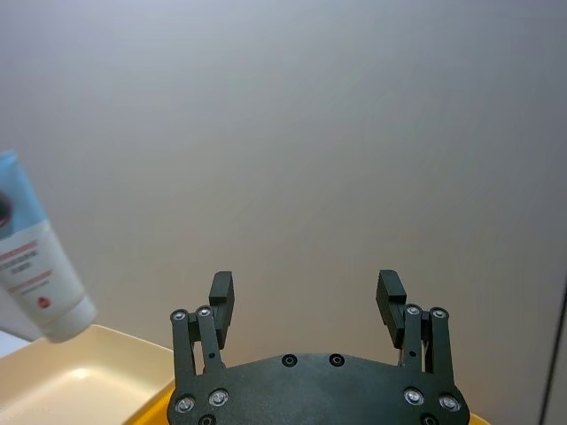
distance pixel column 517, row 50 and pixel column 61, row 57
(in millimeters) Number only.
593
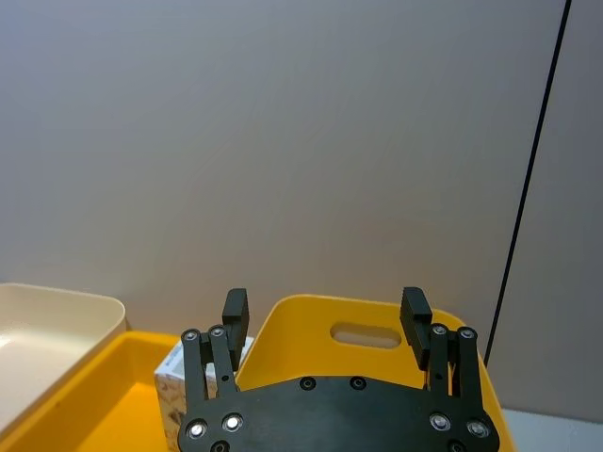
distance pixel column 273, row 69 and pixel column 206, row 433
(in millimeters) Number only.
313
